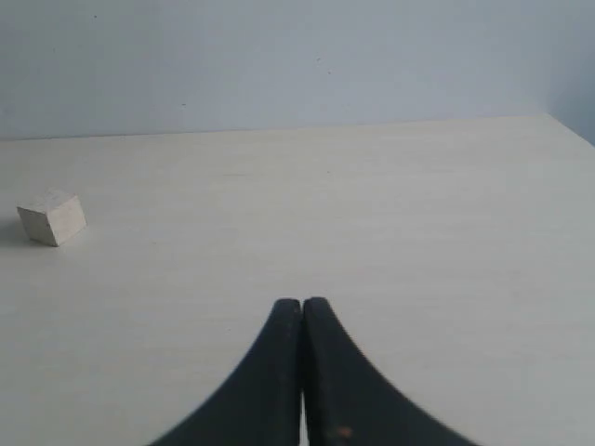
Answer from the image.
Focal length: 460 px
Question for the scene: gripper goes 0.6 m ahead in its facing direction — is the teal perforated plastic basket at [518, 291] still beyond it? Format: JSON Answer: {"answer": null}
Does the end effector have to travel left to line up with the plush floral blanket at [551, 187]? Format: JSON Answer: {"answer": null}
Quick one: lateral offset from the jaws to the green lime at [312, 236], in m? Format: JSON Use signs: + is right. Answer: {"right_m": null}
